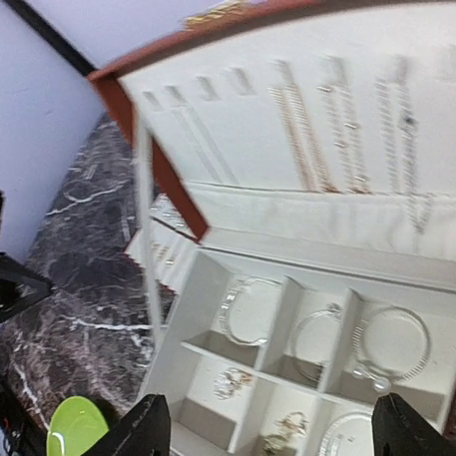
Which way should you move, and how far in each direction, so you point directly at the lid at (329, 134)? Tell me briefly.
It needs 3.0 centimetres right and 6.3 centimetres up.
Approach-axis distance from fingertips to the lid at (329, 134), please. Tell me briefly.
It's 11.7 centimetres.
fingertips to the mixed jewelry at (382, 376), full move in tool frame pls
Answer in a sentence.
It's 8.3 centimetres right, 10.5 centimetres down and 10.4 centimetres forward in the gripper's frame.
